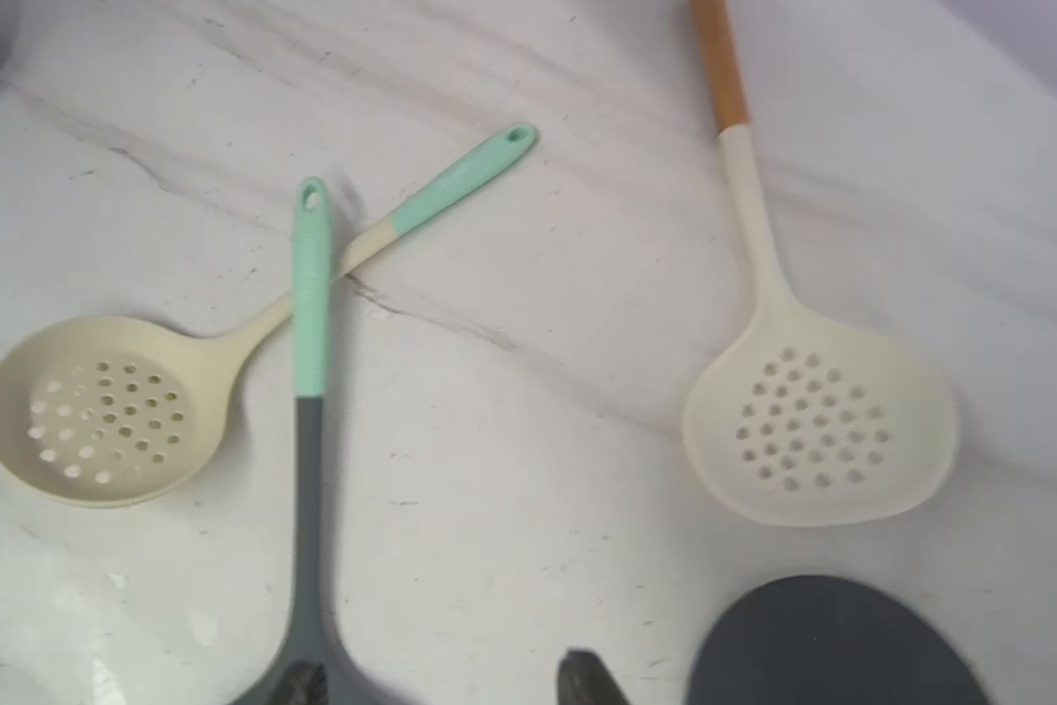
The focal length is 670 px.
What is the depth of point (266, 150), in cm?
40.7
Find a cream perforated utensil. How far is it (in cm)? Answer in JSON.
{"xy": [818, 412], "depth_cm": 31.9}
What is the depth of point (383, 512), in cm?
32.4
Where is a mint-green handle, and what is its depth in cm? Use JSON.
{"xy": [509, 144], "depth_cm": 39.8}
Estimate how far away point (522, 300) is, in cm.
36.8
